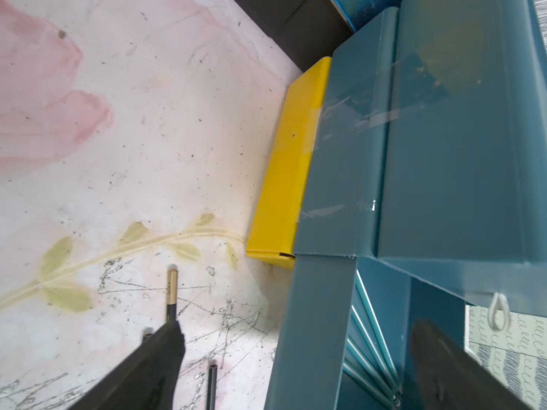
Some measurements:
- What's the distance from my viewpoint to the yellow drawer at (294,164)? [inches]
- Roughly 9.3 inches from the viewpoint.
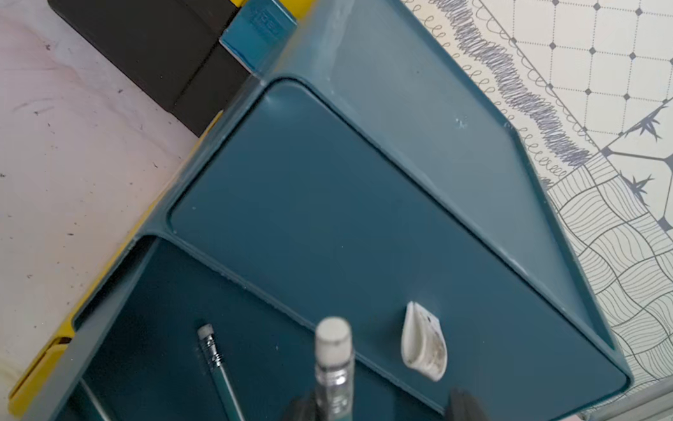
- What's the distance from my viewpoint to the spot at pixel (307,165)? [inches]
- Roughly 5.1 inches from the viewpoint.
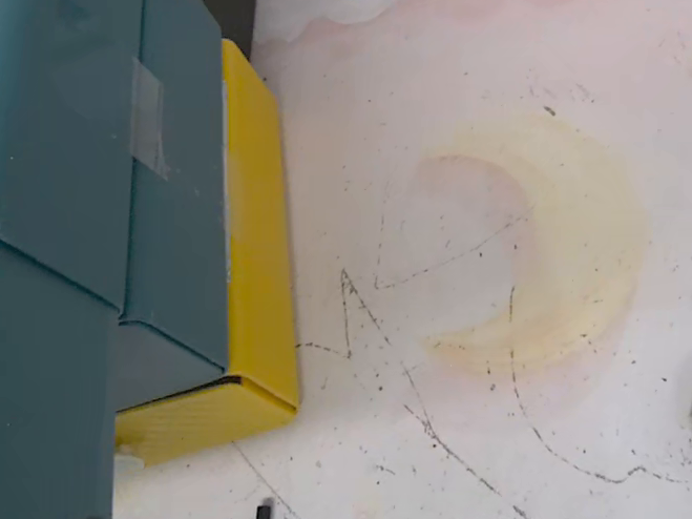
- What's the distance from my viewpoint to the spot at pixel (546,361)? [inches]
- Roughly 14.3 inches from the viewpoint.
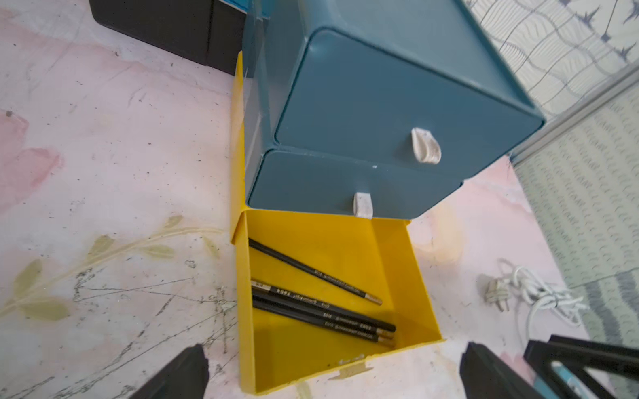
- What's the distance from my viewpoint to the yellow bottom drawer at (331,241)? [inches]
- Roughly 13.1 inches from the viewpoint.
